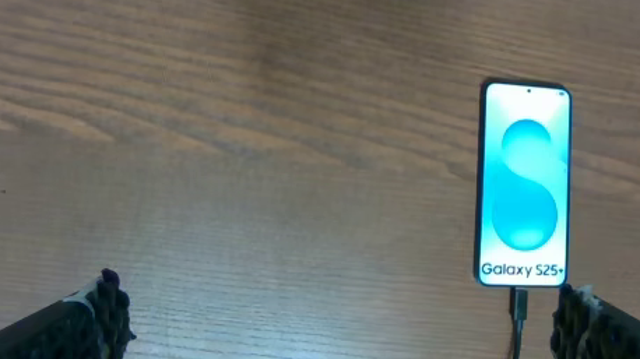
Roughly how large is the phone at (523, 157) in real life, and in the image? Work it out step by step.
Real span ≈ 15.8 cm
Edge pixels: (520, 284), (525, 81)
Apparent span = √((525 - 520)² + (284 - 81)²) = 203 px
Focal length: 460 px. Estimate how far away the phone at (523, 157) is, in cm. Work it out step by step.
Depth = focal length × real span / apparent span = 460 × 15.8 / 203 = 35.8 cm
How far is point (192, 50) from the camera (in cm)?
32.0
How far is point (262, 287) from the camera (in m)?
0.32
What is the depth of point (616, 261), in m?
0.37
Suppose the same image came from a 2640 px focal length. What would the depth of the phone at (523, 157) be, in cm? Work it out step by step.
Depth = focal length × real span / apparent span = 2640 × 15.8 / 203 = 205.5 cm
